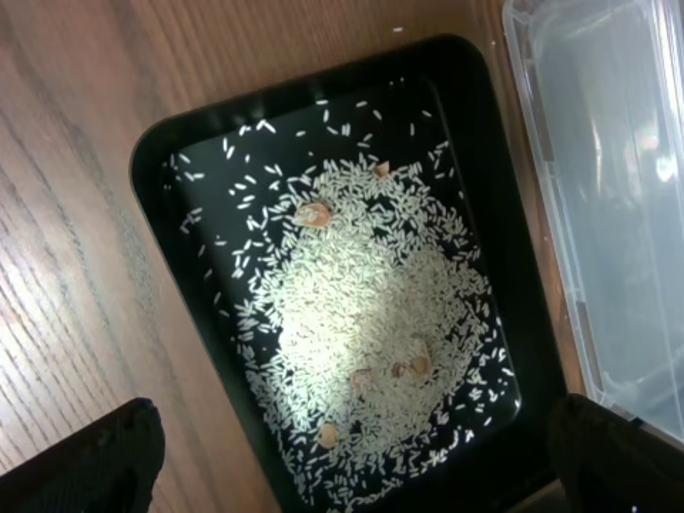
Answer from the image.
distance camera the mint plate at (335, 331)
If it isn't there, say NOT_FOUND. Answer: NOT_FOUND
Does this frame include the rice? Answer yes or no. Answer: Yes.
